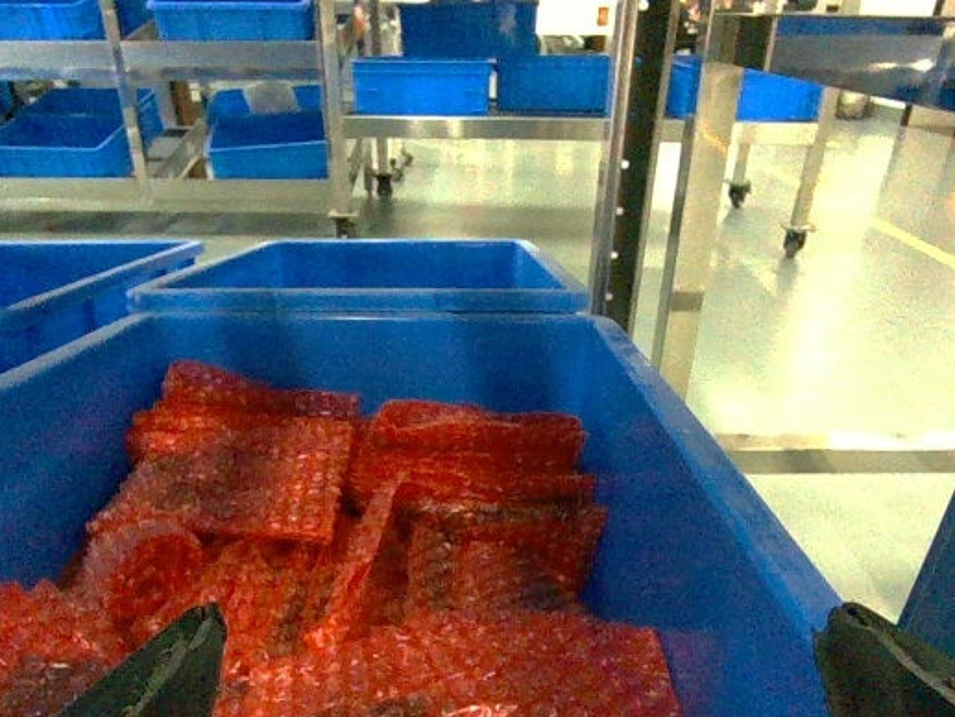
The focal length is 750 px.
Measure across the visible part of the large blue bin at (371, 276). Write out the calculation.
Real size: about 35.0 cm
Endpoints: (169, 276), (571, 276)
Size in pixels = 571 - 169 = 402 px
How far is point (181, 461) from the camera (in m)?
0.459
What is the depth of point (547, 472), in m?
0.471
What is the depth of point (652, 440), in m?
0.341
